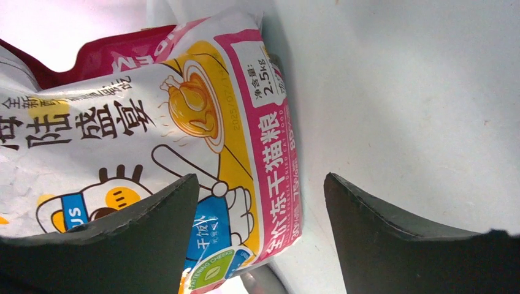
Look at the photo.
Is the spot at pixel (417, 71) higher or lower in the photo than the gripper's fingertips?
Higher

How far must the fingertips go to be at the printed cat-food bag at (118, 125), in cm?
Around 10 cm

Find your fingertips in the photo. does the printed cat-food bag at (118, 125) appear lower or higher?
Higher

